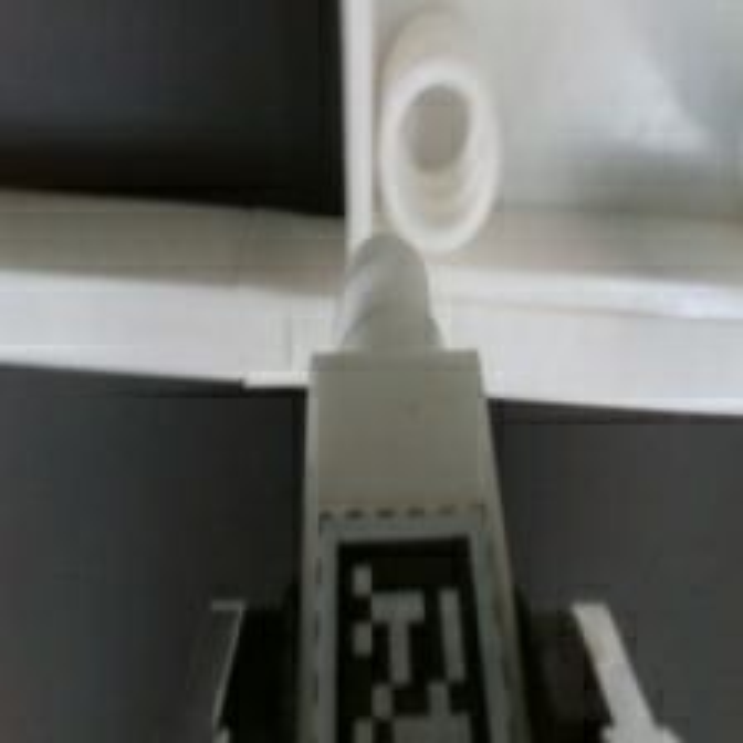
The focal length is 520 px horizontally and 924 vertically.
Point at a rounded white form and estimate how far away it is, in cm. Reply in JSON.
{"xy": [436, 210], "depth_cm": 15.8}
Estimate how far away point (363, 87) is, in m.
0.140
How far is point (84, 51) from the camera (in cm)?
16.8
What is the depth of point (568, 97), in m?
0.167
